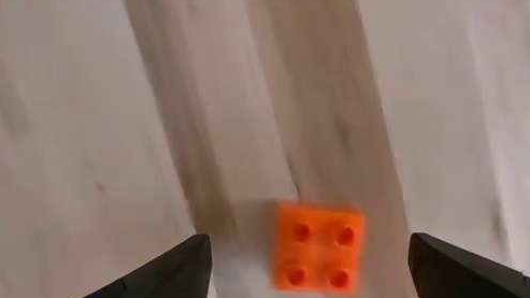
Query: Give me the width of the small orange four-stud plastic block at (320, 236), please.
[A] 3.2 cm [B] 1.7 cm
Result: A
